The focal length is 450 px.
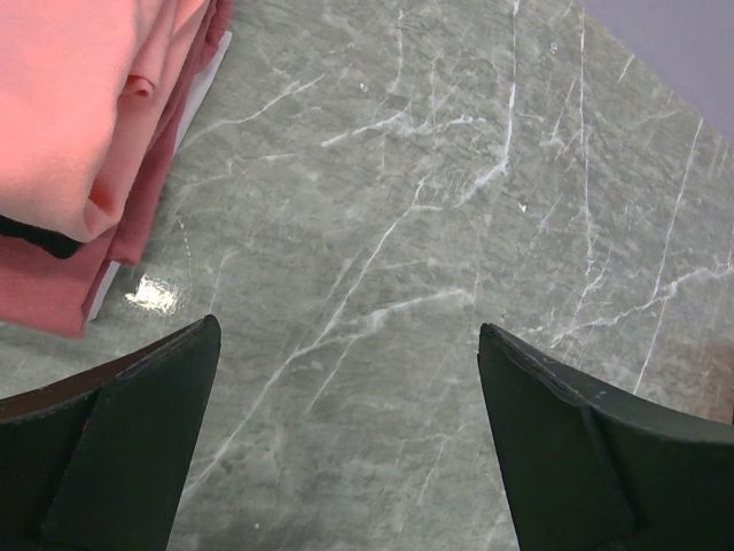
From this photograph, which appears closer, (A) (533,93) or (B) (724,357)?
(A) (533,93)

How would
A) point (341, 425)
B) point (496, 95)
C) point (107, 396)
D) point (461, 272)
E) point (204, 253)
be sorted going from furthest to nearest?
1. point (496, 95)
2. point (461, 272)
3. point (341, 425)
4. point (204, 253)
5. point (107, 396)

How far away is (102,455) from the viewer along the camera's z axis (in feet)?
0.28

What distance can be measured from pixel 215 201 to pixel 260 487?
17.5 centimetres

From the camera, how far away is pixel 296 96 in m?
0.32

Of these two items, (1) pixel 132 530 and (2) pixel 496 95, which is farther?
(2) pixel 496 95

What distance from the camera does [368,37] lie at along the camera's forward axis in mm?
360

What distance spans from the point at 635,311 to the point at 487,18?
0.33m

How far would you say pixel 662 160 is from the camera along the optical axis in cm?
53.2

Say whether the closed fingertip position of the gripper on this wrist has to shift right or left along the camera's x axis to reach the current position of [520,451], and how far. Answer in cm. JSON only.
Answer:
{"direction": "right", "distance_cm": 4.3}

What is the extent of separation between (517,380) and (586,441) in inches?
1.36

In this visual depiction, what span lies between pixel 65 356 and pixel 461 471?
0.874 feet

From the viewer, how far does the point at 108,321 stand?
0.24m

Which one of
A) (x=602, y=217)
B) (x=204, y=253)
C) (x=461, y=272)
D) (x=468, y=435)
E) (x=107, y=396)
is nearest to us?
(x=107, y=396)

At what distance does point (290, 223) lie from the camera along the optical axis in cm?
30.1

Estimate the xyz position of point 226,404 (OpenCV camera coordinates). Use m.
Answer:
(-0.082, 0.074, 0.263)

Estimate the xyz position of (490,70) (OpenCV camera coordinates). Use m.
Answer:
(0.118, -0.196, 0.420)

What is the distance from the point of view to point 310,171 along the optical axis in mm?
315

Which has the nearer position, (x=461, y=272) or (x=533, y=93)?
(x=461, y=272)

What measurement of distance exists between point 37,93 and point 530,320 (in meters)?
0.36

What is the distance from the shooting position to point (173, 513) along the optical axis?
117mm

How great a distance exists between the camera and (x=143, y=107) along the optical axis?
0.585 ft

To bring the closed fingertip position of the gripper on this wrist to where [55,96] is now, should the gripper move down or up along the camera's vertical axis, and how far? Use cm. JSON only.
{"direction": "up", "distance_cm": 7.3}

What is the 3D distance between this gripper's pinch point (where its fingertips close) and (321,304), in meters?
0.15

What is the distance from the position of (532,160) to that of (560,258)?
97 millimetres

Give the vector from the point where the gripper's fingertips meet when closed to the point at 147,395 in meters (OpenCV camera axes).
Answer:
(-0.043, 0.009, -0.049)

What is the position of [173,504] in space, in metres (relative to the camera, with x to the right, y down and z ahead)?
(-0.050, 0.059, 0.116)
